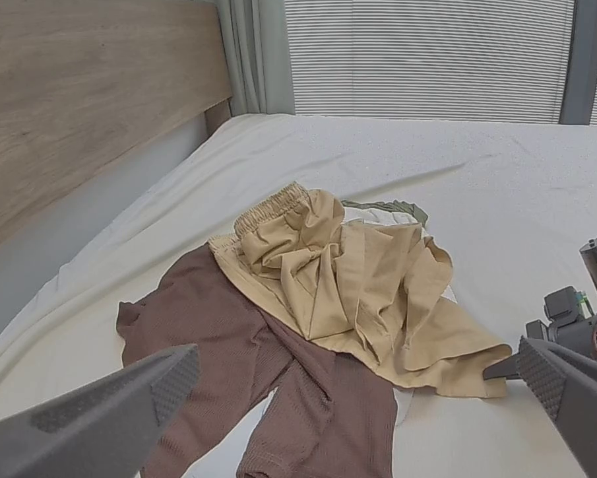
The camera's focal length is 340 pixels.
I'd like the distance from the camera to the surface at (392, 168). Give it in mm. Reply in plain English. The surface at (392, 168) sits 844 mm from the camera.
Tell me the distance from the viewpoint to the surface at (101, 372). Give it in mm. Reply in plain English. The z-distance from the camera to the surface at (101, 372) is 390 mm.
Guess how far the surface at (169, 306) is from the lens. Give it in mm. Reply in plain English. Seen from the camera, the surface at (169, 306) lies at a depth of 418 mm.
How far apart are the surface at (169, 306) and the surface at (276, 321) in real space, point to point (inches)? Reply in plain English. In the real scene, the surface at (169, 306) and the surface at (276, 321) are separated by 5.3 in, point to point.
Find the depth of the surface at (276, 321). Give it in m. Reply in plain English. The depth of the surface at (276, 321) is 0.402 m.
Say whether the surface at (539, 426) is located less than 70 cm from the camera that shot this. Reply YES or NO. YES
